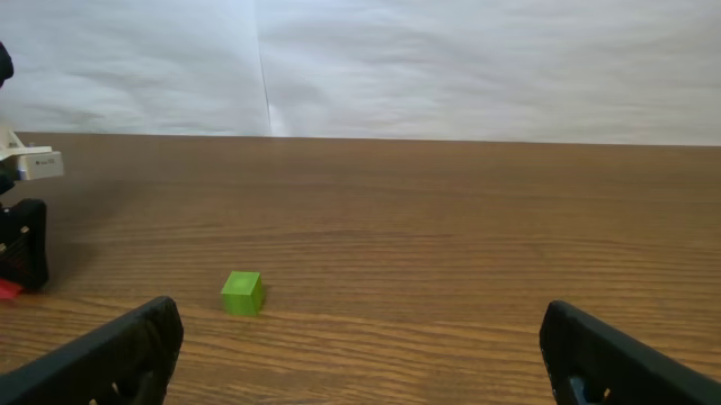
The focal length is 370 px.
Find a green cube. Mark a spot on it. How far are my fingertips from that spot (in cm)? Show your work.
Where the fingertips would meet: at (359, 319), depth ≈ 9.9 cm
Green cube: at (243, 291), depth ≈ 30.6 cm
Forward = object depth − fingertip depth = 30.6 − 9.9 = 20.7 cm
Right of the fingertips ≈ -9.6 cm
Down from the fingertips ≈ 4.1 cm
Straight-line distance = √(forward² + right² + down²) = √(20.7² + (-9.6)² + 4.1²) = 23.2 cm
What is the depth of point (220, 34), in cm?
56.8
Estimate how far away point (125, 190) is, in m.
0.504
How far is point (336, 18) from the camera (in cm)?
53.7
